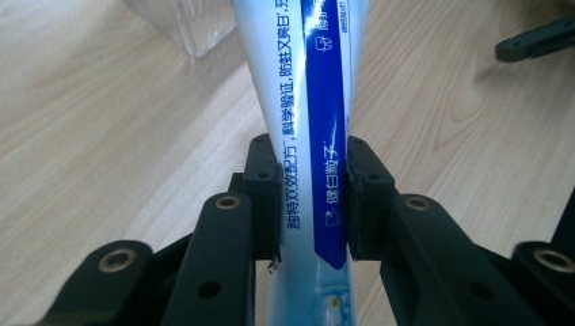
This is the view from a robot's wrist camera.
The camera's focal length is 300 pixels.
does the point at (111, 250) sit closer to the lens than the toothpaste tube seen at (308, 136) does -> yes
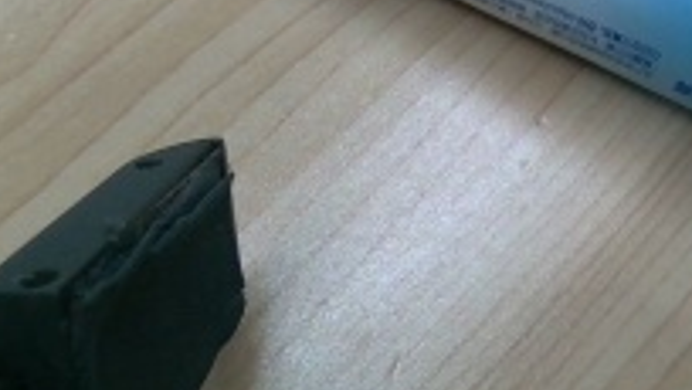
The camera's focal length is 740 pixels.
does the point at (89, 49) sit closer to the lens than the point at (398, 276) does -> no
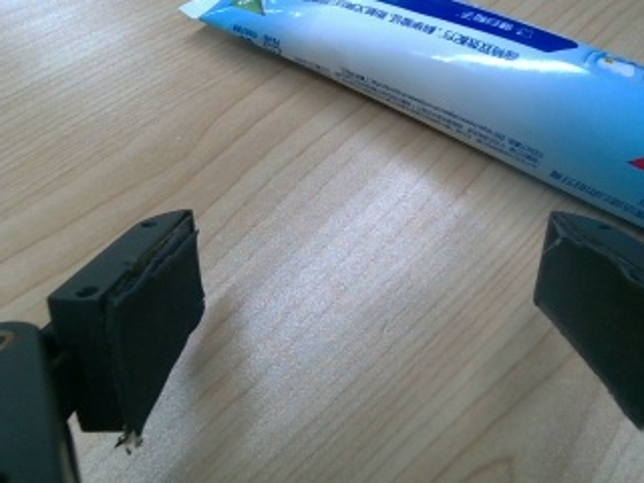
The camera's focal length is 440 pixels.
does the tube seen at (538, 89) sit closer to the lens than the point at (232, 109) does -> yes
